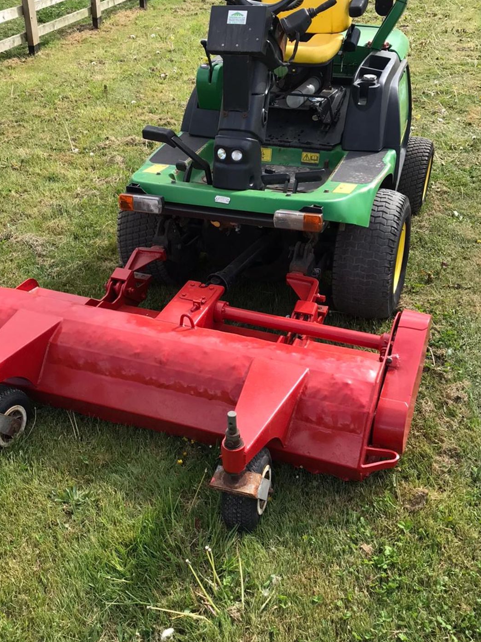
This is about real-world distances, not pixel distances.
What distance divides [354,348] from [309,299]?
0.53 metres

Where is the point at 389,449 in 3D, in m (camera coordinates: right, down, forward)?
(0.58, 0.50, 2.86)

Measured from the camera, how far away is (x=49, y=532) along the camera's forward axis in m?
2.78

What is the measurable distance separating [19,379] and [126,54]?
253 inches

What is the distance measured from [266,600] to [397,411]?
0.85 metres

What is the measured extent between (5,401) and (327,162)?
2.20 meters

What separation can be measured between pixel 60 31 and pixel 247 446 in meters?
8.26

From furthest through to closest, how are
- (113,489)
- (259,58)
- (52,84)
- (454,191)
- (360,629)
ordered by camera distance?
(52,84)
(454,191)
(259,58)
(113,489)
(360,629)

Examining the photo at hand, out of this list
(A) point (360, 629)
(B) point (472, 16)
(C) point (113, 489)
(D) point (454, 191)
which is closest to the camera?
(A) point (360, 629)

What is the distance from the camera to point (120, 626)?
8.07 feet

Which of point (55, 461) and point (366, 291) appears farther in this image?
point (366, 291)

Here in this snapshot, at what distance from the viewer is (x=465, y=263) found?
4.60 metres

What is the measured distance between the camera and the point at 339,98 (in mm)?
4313

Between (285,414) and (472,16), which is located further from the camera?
(472,16)

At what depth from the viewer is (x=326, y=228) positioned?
401 cm

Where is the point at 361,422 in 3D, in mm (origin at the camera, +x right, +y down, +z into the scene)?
(458, 382, 2793)

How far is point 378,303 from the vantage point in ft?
12.4

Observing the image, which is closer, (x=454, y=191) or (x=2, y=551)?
(x=2, y=551)

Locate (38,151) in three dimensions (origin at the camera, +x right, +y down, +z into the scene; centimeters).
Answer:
(-171, -143, 615)

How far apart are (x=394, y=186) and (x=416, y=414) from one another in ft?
4.83

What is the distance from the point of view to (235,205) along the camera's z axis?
11.5ft

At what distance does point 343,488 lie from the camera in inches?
116

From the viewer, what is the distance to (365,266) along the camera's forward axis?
145 inches
